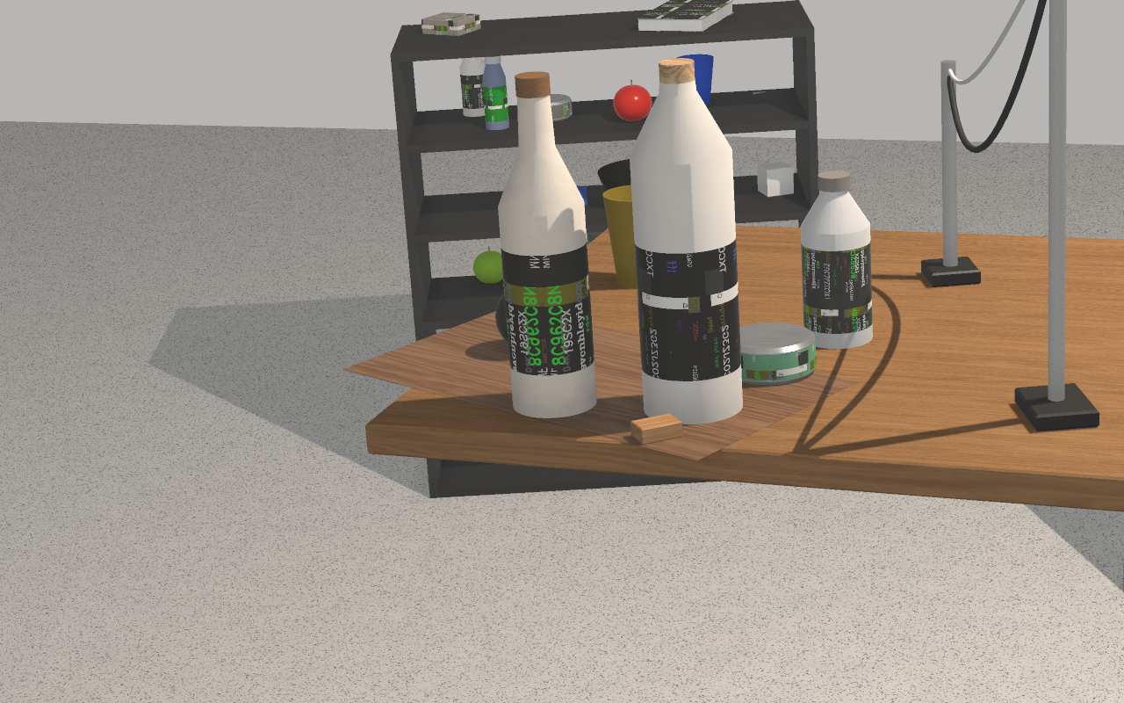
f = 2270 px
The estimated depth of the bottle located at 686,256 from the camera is one hundred ninety-three centimetres.
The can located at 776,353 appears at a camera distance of two hundred five centimetres.
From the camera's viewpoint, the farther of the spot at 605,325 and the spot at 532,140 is the spot at 605,325.
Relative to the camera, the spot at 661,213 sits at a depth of one hundred ninety-two centimetres.
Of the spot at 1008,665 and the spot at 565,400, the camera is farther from the spot at 1008,665.
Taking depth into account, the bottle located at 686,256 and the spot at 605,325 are thirty-four centimetres apart.
